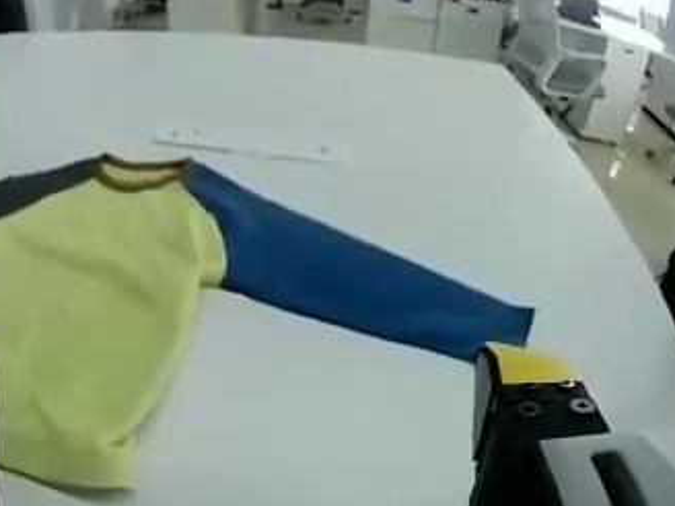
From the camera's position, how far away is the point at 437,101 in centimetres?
81.5

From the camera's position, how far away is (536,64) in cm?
195.8

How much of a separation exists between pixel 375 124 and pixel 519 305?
1.332ft

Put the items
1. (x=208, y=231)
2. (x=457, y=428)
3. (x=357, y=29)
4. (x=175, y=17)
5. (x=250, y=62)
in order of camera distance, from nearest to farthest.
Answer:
1. (x=457, y=428)
2. (x=208, y=231)
3. (x=250, y=62)
4. (x=175, y=17)
5. (x=357, y=29)

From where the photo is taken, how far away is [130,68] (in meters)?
0.805

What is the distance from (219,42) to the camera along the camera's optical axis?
0.974m

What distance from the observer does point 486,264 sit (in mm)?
486

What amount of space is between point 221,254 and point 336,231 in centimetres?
13.3

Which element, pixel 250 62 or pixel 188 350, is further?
pixel 250 62

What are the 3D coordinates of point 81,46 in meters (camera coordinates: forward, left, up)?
(0.911, 0.667, 0.537)

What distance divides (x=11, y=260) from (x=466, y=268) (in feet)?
1.621

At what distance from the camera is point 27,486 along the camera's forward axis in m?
0.230

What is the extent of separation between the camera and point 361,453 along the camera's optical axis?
1.022ft

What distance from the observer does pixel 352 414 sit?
336 mm

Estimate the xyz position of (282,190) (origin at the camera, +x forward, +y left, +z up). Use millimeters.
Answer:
(547, 69, 80)

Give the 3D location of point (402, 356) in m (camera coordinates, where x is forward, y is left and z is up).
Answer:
(0.383, -0.060, -0.094)

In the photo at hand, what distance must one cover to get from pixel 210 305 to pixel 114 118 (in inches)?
17.41

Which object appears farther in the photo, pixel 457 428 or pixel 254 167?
pixel 254 167

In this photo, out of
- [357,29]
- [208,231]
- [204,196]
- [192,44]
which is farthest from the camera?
[357,29]

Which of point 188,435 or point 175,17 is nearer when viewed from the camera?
point 188,435

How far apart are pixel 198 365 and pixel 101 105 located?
22.21 inches

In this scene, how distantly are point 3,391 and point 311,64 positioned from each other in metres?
0.864

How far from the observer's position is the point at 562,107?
209.8cm
